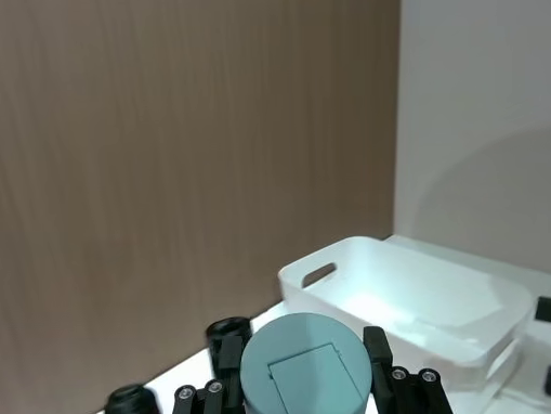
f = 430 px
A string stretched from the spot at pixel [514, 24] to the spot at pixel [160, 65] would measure 23 inches.
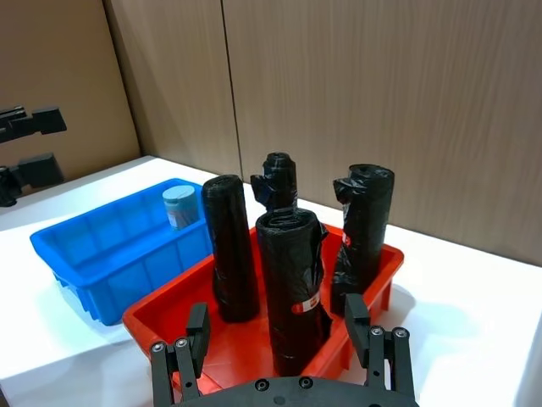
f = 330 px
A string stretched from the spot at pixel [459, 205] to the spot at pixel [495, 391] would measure 10 inches.
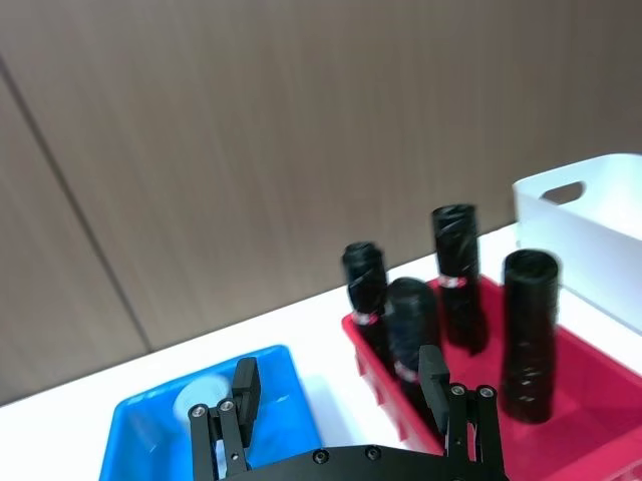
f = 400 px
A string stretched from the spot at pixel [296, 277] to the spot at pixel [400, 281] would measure 12 inches.
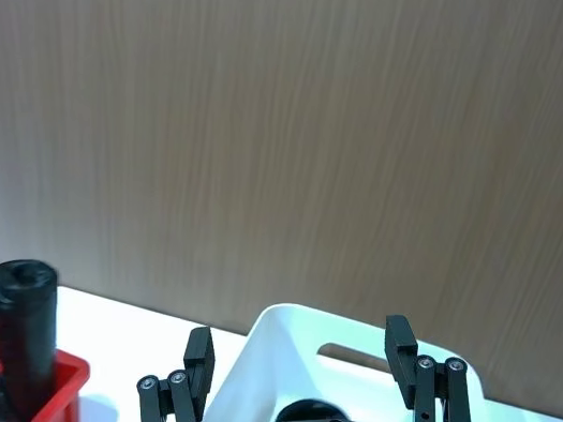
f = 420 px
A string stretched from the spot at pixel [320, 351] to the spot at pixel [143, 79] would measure 15 inches.
